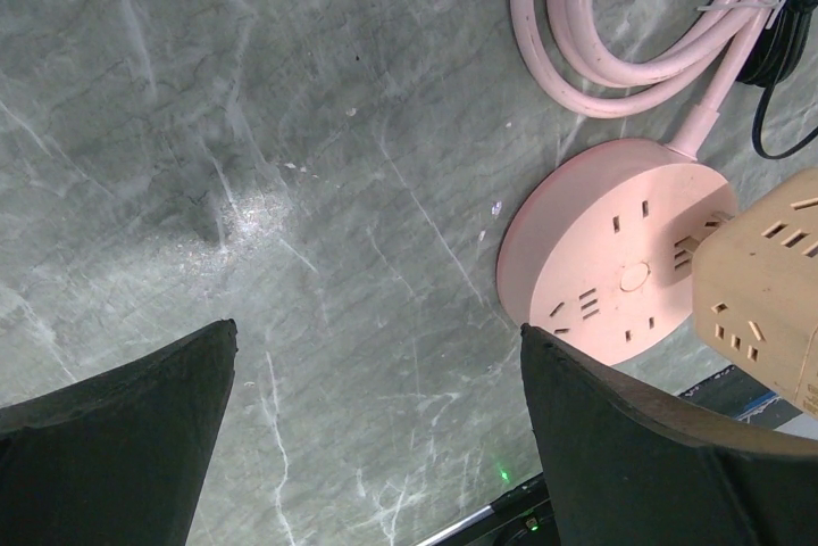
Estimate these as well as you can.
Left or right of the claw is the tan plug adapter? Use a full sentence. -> The tan plug adapter lies to the gripper's right.
